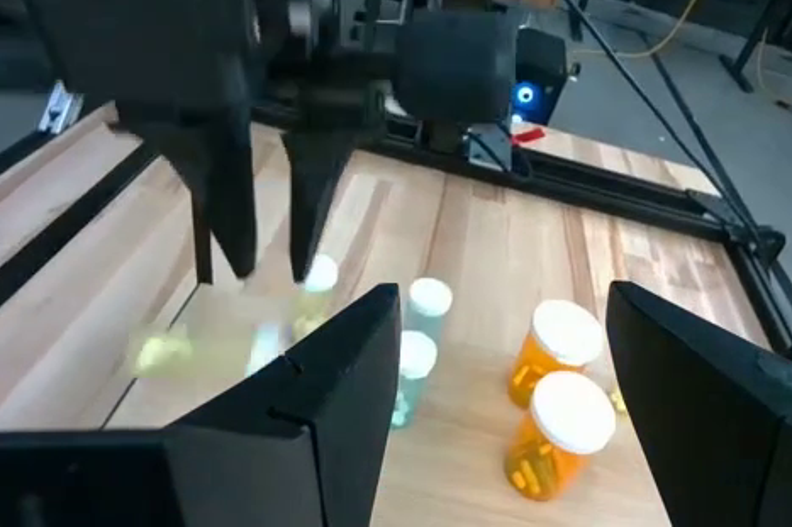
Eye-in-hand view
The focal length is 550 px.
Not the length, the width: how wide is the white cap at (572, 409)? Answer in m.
0.045 m
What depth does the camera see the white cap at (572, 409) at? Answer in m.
0.287 m
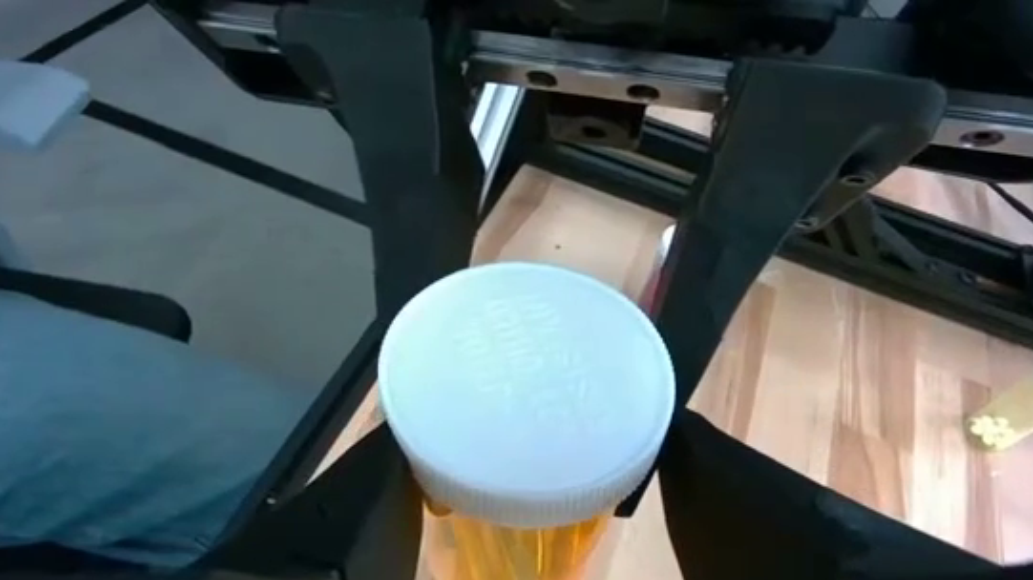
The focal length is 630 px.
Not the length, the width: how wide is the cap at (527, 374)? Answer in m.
0.042 m
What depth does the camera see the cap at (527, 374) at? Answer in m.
0.090 m
